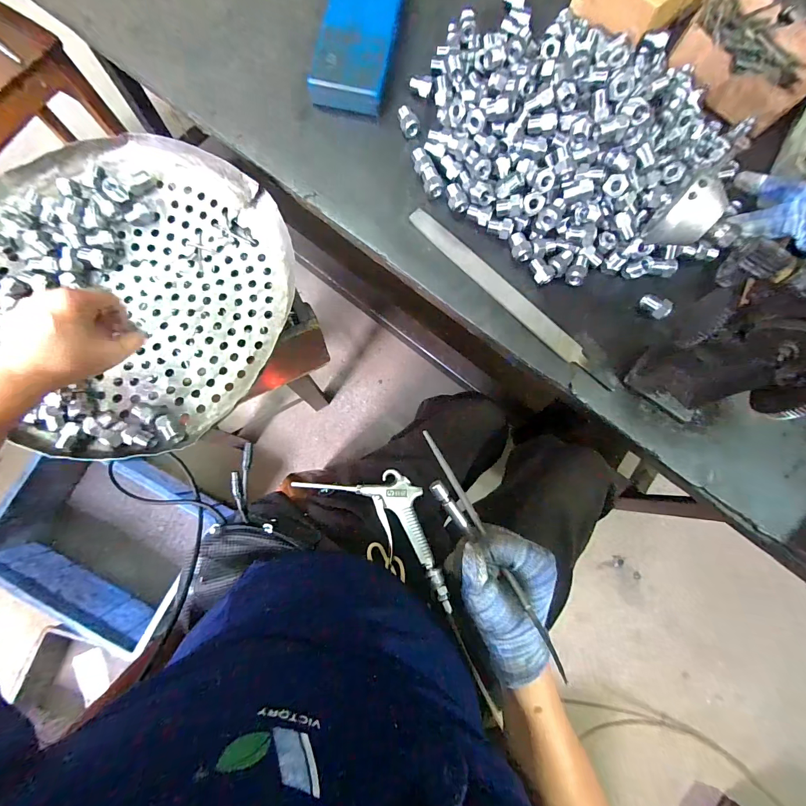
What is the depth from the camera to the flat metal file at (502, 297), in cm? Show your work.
Edges: (410, 213), (611, 387)
True size parallel to the image plane ≈ 30.5 cm
Size in pixels = sqrt((611 - 410)^2 + (387 - 213)^2) = 266 px
Focal length ≈ 360 px
Depth = focal length * true size / size in pixels = 360 * 30.5 / 266 = 41.3 cm
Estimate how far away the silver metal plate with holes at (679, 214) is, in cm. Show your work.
Edges: (645, 244), (719, 179)
True size parallel to the image plane ≈ 6.8 cm
Size in pixels = sqrt((719 - 645)^2 + (244 - 179)^2) = 98 px
Depth = focal length * true size / size in pixels = 360 * 6.8 / 98 = 25.0 cm
